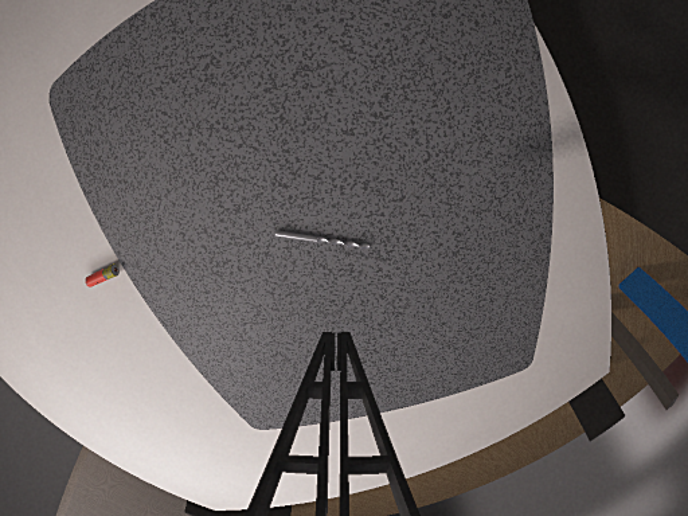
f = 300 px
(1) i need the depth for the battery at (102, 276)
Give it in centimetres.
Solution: around 20.1 cm
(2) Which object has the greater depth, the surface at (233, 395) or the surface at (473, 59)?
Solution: the surface at (233, 395)
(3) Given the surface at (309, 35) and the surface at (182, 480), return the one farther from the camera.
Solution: the surface at (182, 480)
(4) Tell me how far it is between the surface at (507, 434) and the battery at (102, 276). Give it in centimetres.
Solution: around 57.8 cm
